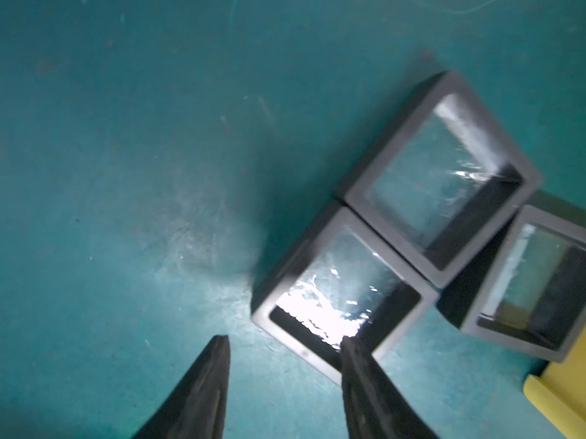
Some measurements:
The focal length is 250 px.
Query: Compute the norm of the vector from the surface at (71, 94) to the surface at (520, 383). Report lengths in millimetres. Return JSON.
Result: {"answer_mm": 300}
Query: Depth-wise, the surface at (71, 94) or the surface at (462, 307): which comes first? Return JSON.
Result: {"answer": "surface at (71, 94)"}
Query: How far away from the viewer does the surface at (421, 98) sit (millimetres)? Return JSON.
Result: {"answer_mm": 112}
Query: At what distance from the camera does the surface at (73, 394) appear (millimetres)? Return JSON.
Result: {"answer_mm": 139}
